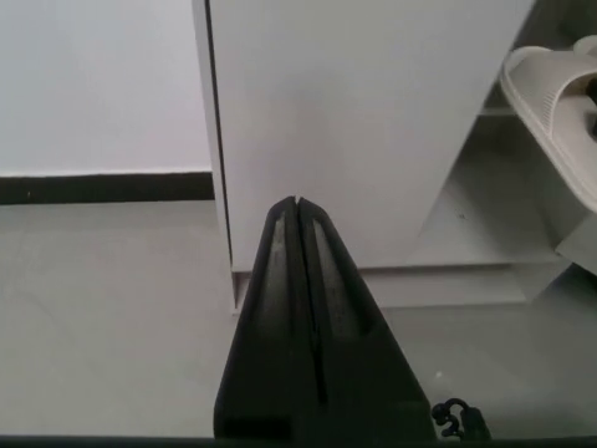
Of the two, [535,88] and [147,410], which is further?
[147,410]

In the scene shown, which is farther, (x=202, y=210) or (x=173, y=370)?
(x=202, y=210)

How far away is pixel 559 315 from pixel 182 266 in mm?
708

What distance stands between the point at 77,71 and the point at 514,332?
87.5cm

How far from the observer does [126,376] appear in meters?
0.636

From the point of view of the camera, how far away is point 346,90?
0.378 metres

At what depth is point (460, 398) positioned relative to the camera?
67.3 cm

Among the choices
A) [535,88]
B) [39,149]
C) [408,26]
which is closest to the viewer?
[408,26]

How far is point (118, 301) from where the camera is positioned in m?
0.711

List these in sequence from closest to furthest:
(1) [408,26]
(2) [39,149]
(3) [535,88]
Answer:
1. (1) [408,26]
2. (3) [535,88]
3. (2) [39,149]

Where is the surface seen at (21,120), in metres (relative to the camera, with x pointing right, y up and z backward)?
(-0.497, 0.187, -0.683)

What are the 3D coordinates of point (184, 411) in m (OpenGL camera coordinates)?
(-0.179, -0.293, -0.615)

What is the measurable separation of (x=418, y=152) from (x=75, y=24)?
1.743 ft

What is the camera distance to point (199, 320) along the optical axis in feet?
2.317

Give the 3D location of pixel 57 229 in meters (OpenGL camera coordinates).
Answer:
(-0.494, -0.011, -0.787)

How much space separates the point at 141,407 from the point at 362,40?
596 millimetres

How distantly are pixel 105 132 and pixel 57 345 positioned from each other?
387 millimetres

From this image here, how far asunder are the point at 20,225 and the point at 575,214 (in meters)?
1.004

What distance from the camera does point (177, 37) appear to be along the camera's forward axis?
613 millimetres

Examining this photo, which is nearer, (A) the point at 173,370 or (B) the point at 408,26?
(B) the point at 408,26

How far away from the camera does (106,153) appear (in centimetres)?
75.7

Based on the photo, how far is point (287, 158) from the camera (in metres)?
0.430

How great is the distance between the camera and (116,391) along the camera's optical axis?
62.1cm
